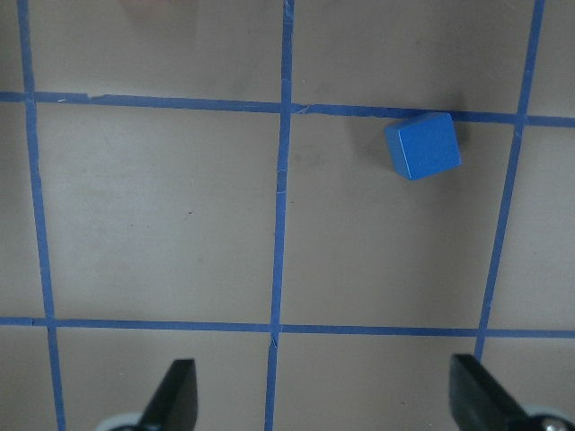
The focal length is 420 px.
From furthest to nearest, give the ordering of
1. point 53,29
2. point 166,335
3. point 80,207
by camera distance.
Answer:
point 166,335 → point 80,207 → point 53,29

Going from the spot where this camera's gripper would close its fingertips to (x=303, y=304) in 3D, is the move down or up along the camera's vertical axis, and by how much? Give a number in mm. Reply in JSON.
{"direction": "down", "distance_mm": 43}

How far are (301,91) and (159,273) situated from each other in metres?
0.24

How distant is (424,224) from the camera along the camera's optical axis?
44.5 centimetres

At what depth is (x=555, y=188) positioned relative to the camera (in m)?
0.44

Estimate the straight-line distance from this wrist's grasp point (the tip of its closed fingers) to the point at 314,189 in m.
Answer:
0.28

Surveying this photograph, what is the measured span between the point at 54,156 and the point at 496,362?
0.54m

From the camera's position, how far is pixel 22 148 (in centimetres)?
41.0

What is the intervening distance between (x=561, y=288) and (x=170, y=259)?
1.439 ft

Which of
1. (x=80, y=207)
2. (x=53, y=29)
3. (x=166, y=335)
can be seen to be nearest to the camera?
(x=53, y=29)

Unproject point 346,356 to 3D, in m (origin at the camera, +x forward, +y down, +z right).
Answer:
(0.481, 0.167, 0.062)

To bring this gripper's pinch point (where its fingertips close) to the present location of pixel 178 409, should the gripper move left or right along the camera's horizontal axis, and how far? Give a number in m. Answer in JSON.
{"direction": "left", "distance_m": 0.044}

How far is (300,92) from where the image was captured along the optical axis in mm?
408

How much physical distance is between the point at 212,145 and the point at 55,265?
21.3 centimetres

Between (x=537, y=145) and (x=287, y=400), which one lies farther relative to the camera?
(x=287, y=400)

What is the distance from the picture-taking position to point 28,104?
1.313 feet

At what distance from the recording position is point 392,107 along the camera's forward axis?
0.41 m

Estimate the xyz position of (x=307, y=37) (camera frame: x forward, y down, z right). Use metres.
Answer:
(0.395, -0.167, 0.014)

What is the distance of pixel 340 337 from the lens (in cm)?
47.5

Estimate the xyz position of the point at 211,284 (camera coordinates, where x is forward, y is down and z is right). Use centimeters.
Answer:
(45.3, 7.8, -8.9)

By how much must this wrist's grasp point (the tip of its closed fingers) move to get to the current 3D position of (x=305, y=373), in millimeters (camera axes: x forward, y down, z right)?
(325, 129, 3)

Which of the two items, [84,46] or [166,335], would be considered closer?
[84,46]

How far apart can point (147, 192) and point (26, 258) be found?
0.15 metres

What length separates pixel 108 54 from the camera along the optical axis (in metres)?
0.39

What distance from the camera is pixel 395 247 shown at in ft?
1.48

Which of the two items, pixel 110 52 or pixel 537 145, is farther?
pixel 537 145

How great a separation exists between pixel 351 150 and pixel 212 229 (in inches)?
6.56
